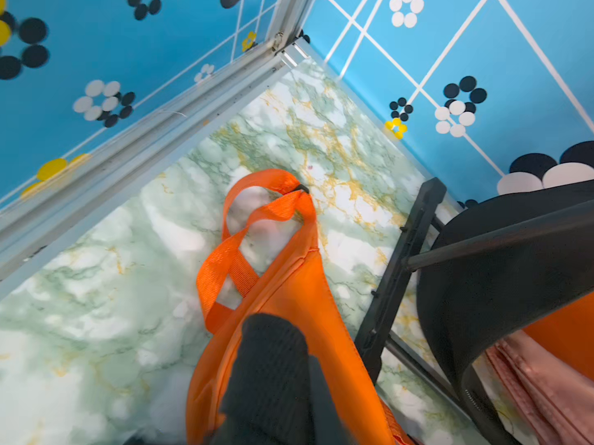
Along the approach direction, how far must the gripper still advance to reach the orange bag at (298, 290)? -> 5.8 inches.
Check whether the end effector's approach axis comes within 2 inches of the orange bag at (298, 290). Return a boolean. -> False
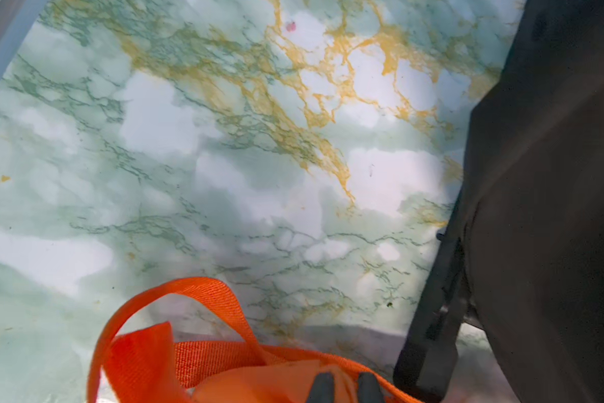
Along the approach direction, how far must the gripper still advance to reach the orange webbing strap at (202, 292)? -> 3.5 inches.
